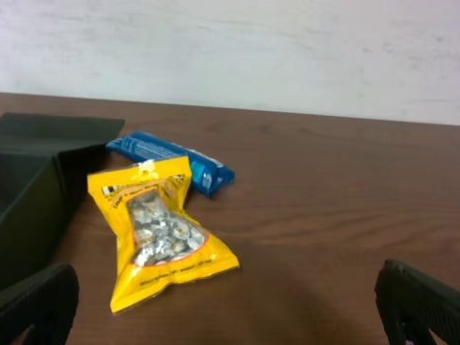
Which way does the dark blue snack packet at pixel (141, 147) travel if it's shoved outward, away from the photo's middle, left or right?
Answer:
left
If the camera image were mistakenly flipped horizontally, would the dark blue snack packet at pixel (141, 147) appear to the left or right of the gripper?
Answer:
right
